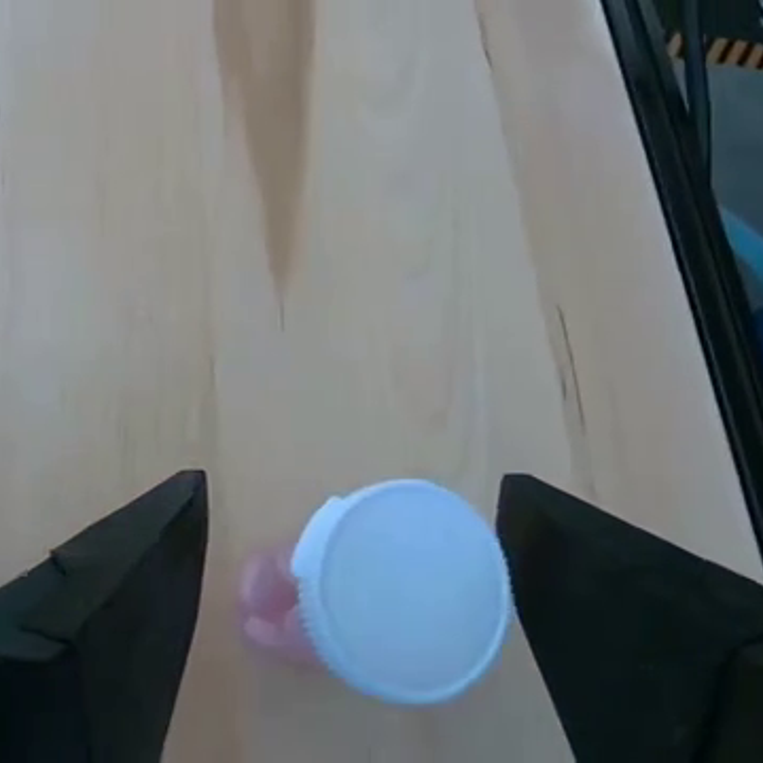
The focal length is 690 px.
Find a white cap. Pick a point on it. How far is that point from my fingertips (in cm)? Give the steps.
Where the fingertips would meet: at (366, 507), depth ≈ 11.0 cm
White cap: at (399, 562), depth ≈ 8.1 cm
Ahead = object depth - fingertip depth = 8.1 - 11.0 = -2.9 cm
Right of the fingertips ≈ 0.1 cm
Down from the fingertips ≈ 0.2 cm
Total distance = √(ahead² + right² + down²) = √((-2.9)² + 0.1² + 0.2²) = 2.9 cm
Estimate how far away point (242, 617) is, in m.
0.142
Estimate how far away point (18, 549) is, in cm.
13.4
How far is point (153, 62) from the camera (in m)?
0.177
